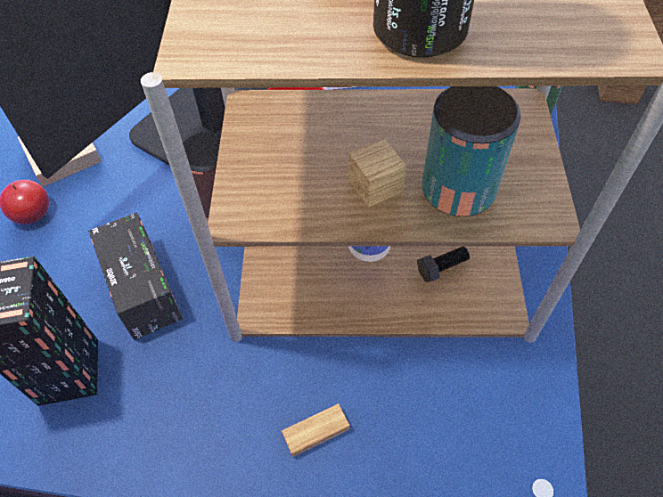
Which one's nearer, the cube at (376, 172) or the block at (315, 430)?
The cube
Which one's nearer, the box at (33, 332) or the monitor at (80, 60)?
The box
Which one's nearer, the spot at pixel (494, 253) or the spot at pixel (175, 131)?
The spot at pixel (175, 131)
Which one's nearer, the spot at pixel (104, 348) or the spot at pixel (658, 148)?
The spot at pixel (104, 348)
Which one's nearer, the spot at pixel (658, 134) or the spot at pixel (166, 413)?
The spot at pixel (166, 413)
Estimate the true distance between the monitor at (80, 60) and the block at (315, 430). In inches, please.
19.3 inches
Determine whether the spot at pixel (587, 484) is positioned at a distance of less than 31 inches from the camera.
No
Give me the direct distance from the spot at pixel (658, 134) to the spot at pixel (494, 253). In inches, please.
55.6 inches
